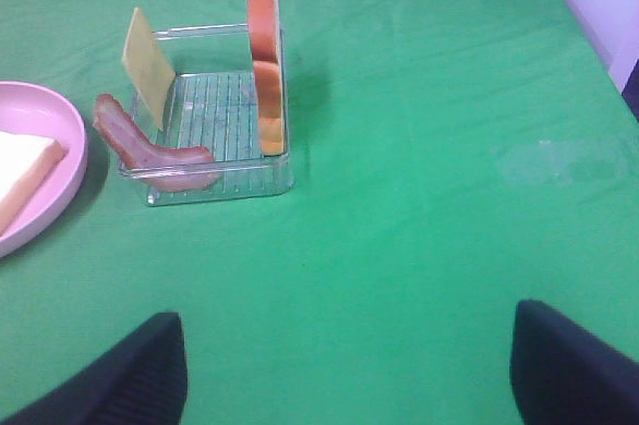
(1) For alignment with the green cloth at <478, 172>, what lateral step should the arm take?
[a] 5 inches to the right [b] 5 inches to the left
Solution: [a] 5 inches to the right
(2) How far forward of the tool tip is the green cloth at <478, 172>, along the tool axis?
[a] 9 inches [b] 5 inches [c] 14 inches [d] 22 inches
Solution: [c] 14 inches
